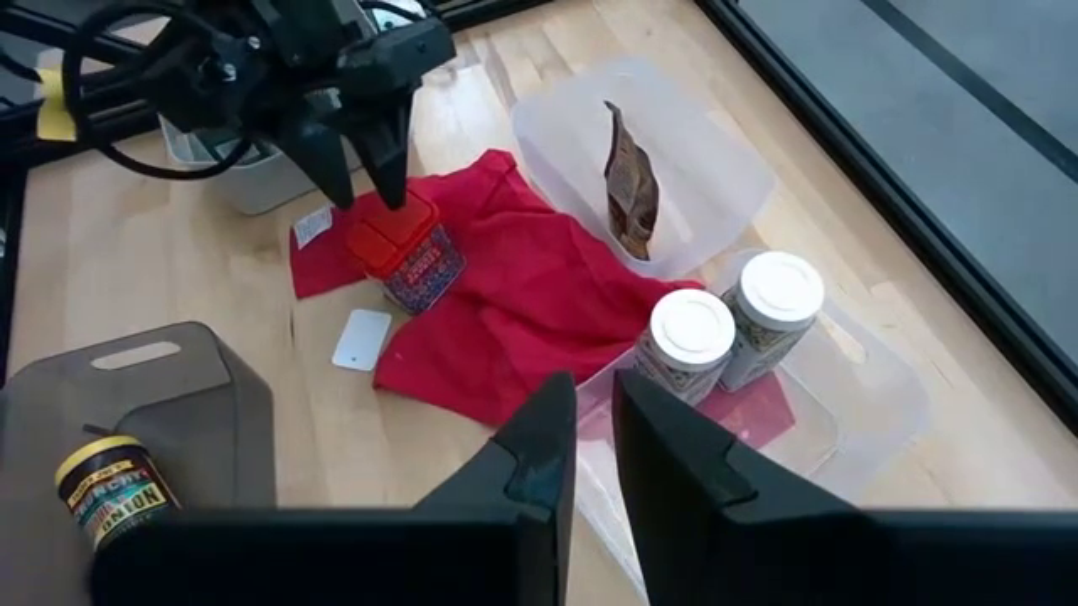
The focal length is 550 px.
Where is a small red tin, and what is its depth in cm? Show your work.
Pixel: (401, 249)
Endpoints: (360, 199), (447, 286)
Apparent size = sqrt((447 - 360)^2 + (286 - 199)^2) = 123 px
Physical size ≈ 9.0 cm
Distance = focal length * physical size / apparent size = 550 * 9.0 / 123 = 40.2 cm
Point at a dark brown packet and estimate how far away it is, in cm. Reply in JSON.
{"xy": [630, 175], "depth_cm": 39.3}
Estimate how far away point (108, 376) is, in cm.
37.8
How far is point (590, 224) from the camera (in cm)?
40.8
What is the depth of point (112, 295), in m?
0.47
